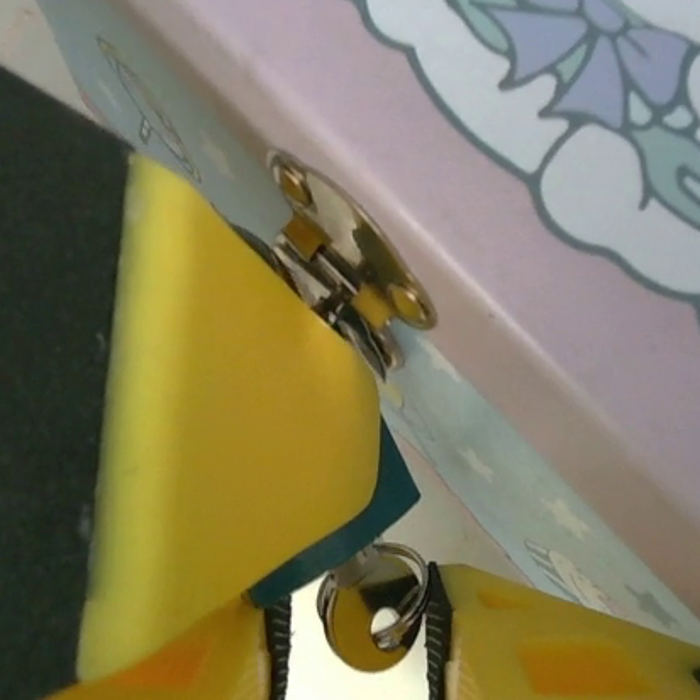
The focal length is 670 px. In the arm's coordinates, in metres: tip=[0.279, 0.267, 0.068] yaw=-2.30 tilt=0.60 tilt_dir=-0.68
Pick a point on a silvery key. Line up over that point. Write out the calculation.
Silvery key: pixel (370, 609)
Going straight down, the gripper lands at: (358, 594)
Offset right in the picture: about 0.002 m
Offset up in the picture: about -0.002 m
Picture right, in the arm's axes = (cos(yaw), sin(yaw)) = (cos(-2.30), sin(-2.30)) = (-0.666, -0.746)
Picture up, in the arm's axes = (-sin(yaw), cos(yaw)) = (0.746, -0.666)
Move = offset right * picture right + offset up * picture up = 0.002 * (-0.666, -0.746) + (-0.002) * (0.746, -0.666) = (-0.003, 0.000) m
Target = tip + move = (0.279, 0.267) + (-0.003, 0.000) = (0.276, 0.267) m
Distance to move = sqrt((-0.003)^2 + 0.000^2) = 0.003 m
Lined up before the move (within 0.02 m)? 0.003 < 0.02, so yes
